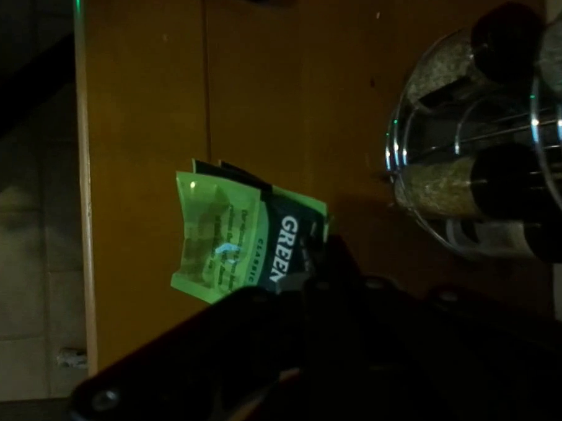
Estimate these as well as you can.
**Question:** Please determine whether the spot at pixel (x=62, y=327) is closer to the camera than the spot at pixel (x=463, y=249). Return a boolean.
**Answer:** false

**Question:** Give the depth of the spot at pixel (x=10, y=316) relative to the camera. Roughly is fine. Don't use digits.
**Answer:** forty-two inches

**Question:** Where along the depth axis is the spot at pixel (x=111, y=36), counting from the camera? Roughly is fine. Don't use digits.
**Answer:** twelve inches

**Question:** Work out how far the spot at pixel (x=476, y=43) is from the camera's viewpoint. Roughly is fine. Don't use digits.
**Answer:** twelve inches

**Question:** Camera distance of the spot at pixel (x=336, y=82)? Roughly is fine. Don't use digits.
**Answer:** fourteen inches

